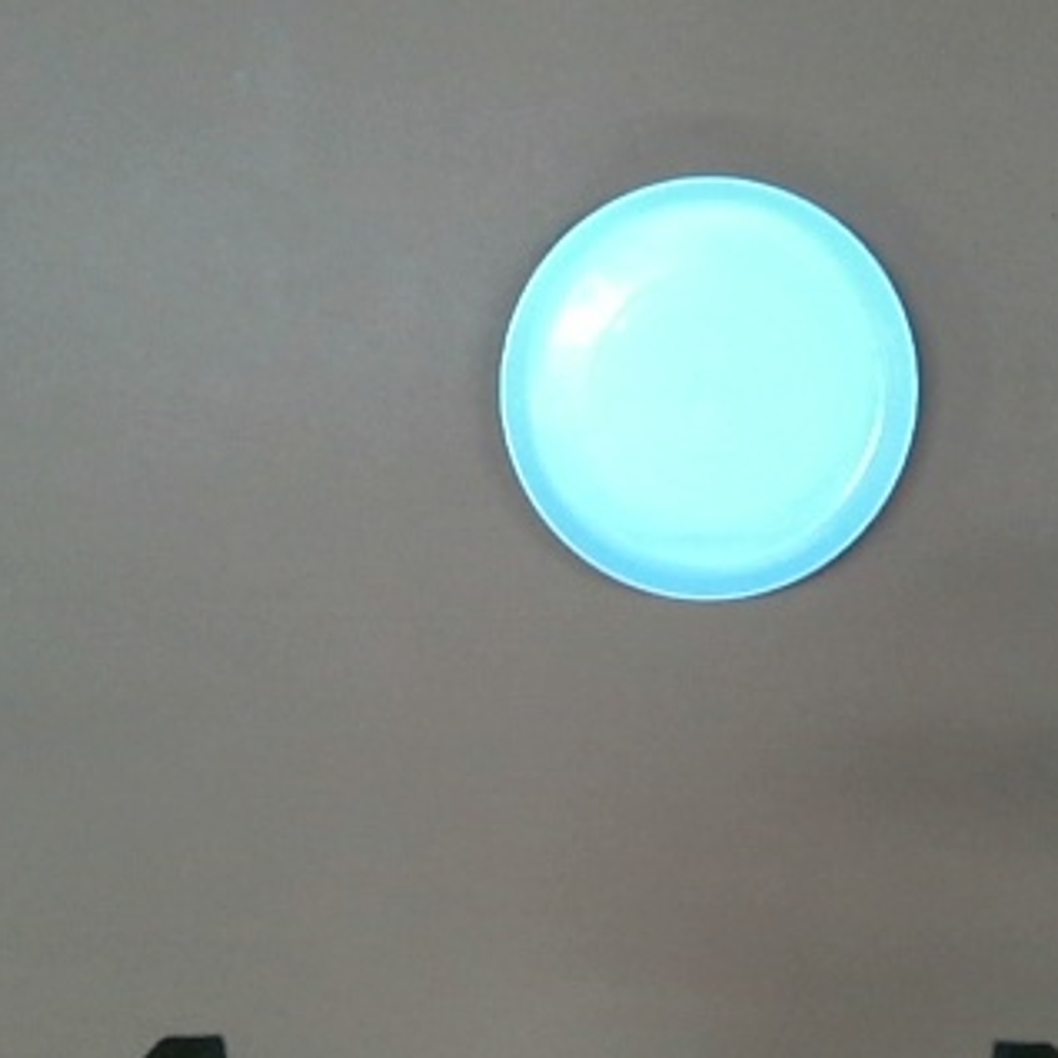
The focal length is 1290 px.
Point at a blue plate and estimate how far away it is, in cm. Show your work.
Position in the image: (713, 347)
Endpoints: (708, 177), (708, 597)
Apparent size = 597 - 177 = 420 px
Physical size ~ 18.5 cm
Distance from the camera = focal length * physical size / apparent size = 1290 * 18.5 / 420 = 56.8 cm
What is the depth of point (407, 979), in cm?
64.9
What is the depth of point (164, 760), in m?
0.636
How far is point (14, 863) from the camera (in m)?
0.649
